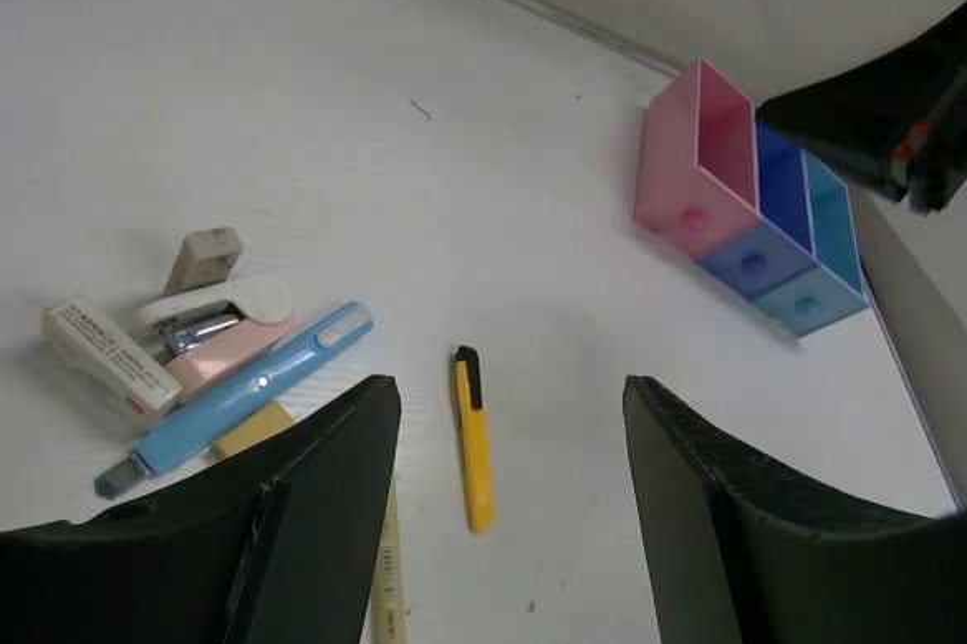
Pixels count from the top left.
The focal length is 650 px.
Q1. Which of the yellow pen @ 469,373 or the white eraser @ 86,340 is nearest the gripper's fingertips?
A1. Pretty sure it's the white eraser.

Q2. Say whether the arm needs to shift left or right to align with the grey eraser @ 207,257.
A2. For the grey eraser @ 207,257, it's left.

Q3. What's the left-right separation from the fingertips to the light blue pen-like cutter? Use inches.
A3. 5.3 in left, approximately.

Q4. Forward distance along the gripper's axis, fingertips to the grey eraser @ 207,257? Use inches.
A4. Around 4.0 in forward.

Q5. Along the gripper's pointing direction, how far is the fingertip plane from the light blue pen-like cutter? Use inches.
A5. 2.2 in or so.

